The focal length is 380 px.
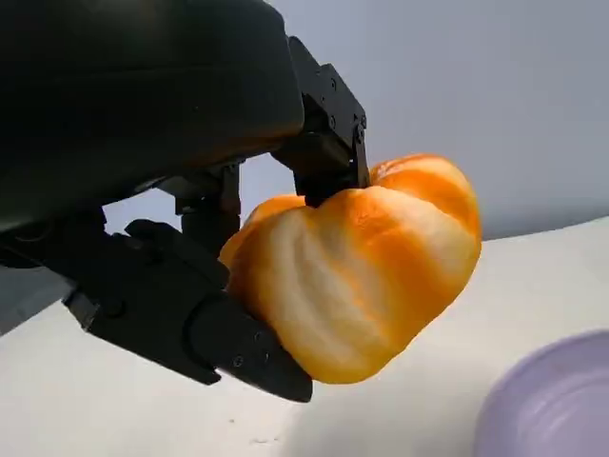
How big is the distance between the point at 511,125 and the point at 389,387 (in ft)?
0.923

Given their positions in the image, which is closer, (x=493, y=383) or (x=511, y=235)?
(x=493, y=383)

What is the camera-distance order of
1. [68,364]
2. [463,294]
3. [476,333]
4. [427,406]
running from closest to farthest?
1. [427,406]
2. [476,333]
3. [463,294]
4. [68,364]

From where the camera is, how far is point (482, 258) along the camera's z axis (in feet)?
1.204

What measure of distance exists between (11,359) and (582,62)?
0.655 meters

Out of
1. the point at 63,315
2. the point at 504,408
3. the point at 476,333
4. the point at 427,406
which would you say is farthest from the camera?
the point at 63,315

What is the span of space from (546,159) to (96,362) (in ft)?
1.597

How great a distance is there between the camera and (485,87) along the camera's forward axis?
13.98 inches

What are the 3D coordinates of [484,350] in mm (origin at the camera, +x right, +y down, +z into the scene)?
(116, 80, 246)

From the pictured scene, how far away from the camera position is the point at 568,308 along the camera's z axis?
26.4 cm

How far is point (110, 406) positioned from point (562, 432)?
30.4 cm

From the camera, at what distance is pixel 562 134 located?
1.176 ft

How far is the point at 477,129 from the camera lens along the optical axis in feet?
1.223

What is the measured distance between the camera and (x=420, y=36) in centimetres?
35.0

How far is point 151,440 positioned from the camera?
245mm

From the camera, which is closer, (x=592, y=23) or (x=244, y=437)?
(x=244, y=437)

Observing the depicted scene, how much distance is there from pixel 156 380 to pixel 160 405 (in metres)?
0.034

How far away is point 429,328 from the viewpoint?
282 millimetres

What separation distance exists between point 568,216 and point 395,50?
249 millimetres

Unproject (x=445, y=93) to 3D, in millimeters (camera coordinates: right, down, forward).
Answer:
(133, -134, 365)

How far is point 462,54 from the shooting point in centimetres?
34.8

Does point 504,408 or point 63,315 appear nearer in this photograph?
point 504,408

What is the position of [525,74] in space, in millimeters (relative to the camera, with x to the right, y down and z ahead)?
(200, -144, 343)
